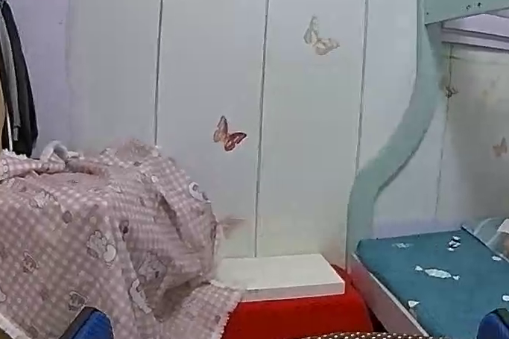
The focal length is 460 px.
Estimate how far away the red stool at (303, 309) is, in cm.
160.3
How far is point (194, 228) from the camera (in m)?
1.422
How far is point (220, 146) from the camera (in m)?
1.716
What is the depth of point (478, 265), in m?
1.628
